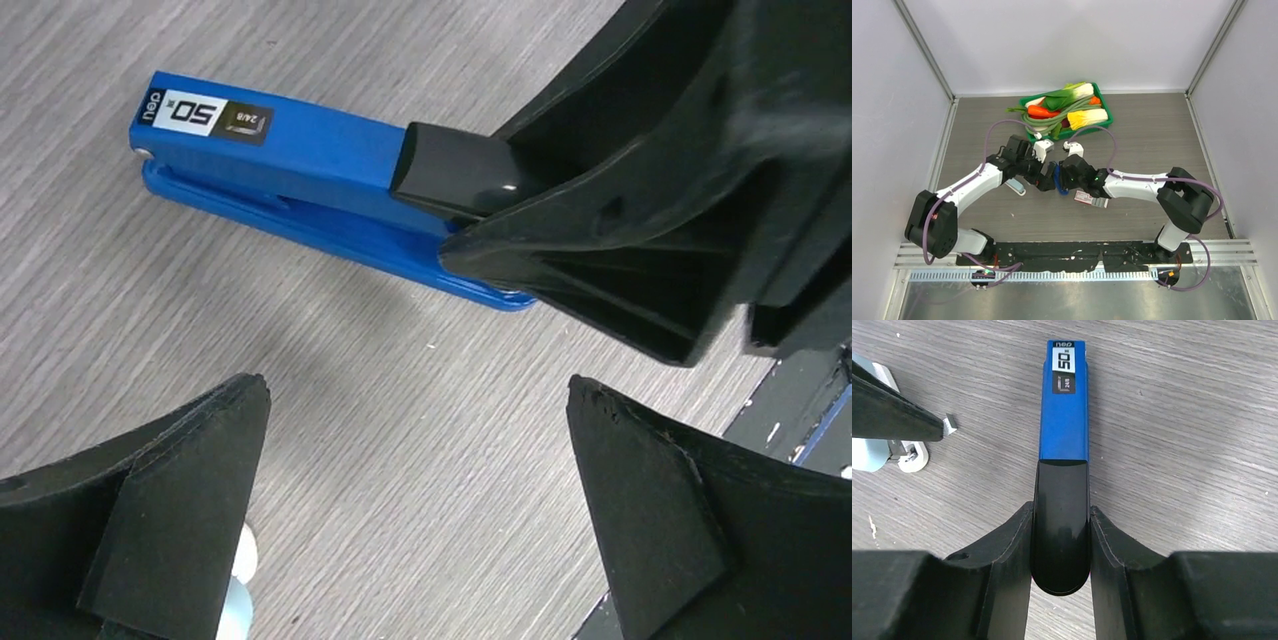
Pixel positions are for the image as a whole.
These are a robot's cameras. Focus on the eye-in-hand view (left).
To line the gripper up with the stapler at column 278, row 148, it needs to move 4 cm to the left.
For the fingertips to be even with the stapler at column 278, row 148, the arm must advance 5 cm.
